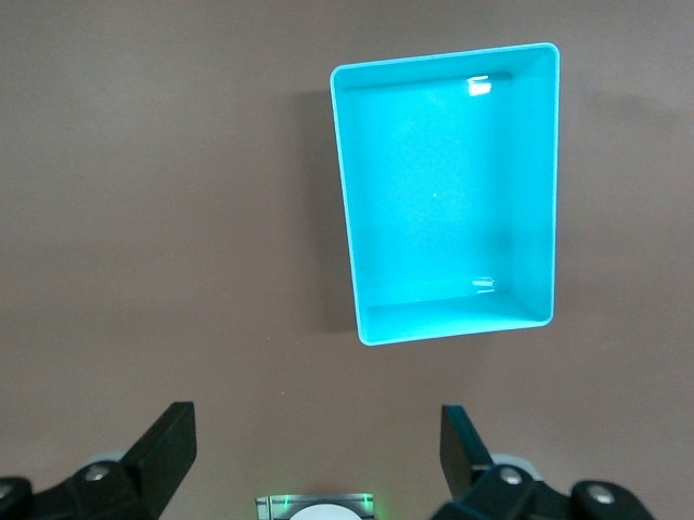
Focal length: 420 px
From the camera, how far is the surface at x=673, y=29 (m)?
0.521 m.
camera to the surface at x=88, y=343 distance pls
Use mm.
615 mm.
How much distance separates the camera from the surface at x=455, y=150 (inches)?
21.8 in.
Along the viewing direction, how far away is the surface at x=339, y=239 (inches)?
22.9 in.
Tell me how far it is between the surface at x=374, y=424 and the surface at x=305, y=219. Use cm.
34.2 cm.
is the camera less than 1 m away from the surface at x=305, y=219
Yep.
